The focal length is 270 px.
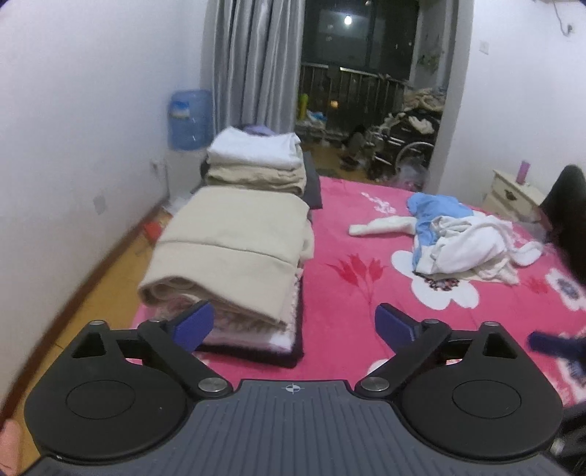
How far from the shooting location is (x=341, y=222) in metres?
0.723

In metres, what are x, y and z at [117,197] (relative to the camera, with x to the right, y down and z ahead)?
(-0.879, -0.218, 1.145)

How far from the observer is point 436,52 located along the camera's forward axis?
2085 millimetres

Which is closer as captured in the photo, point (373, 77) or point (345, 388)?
point (345, 388)

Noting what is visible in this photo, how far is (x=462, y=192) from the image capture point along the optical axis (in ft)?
5.797

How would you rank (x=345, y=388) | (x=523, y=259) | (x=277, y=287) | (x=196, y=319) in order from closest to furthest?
(x=345, y=388) → (x=196, y=319) → (x=277, y=287) → (x=523, y=259)

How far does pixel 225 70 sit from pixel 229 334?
165.0 cm

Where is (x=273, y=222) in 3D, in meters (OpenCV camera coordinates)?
(-0.034, -0.029, 0.424)

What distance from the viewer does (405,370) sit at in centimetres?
6.6

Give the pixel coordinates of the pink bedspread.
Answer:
(341, 234)

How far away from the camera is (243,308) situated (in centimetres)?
30.9

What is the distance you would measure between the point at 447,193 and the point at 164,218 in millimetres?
1966

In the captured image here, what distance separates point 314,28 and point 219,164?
3099 millimetres

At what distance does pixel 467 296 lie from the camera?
1.701 ft

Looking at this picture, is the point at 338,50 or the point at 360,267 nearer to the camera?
the point at 360,267

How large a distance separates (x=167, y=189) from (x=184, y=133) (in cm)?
39.0

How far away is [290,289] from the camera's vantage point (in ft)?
1.168

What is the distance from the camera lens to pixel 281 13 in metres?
1.207
